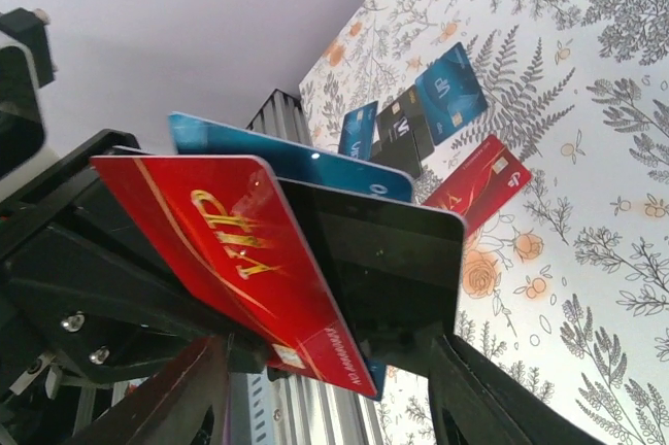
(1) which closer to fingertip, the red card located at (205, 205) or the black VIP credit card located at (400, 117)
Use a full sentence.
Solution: The fingertips lie closer to one of the red card located at (205, 205) and the black VIP credit card located at (400, 117): the red card.
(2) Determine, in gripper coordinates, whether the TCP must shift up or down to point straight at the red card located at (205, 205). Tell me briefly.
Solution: It's up.
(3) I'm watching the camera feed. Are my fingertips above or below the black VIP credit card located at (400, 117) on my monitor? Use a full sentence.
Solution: In the image, the fingertips are below the black VIP credit card located at (400, 117).
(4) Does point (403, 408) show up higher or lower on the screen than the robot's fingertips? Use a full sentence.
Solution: In the image, point (403, 408) appears lower than the robot's fingertips.
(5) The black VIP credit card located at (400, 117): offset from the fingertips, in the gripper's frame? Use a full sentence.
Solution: You'd move 60 mm to the right, 36 mm down and 342 mm forward.
